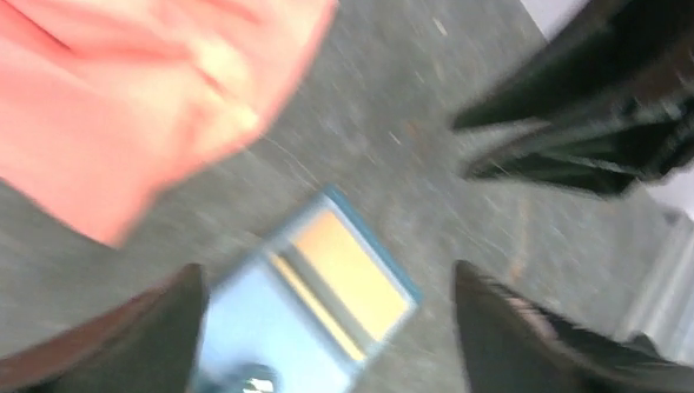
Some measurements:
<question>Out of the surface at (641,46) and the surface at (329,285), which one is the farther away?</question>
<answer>the surface at (329,285)</answer>
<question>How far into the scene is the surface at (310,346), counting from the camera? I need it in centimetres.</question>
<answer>roughly 29.5 centimetres</answer>
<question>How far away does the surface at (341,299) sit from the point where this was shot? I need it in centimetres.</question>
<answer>roughly 31.7 centimetres</answer>
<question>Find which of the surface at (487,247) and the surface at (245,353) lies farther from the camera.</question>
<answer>the surface at (487,247)</answer>
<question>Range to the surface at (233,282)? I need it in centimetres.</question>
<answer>roughly 28.5 centimetres</answer>
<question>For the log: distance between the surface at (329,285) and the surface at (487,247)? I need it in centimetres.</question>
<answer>roughly 15.8 centimetres</answer>
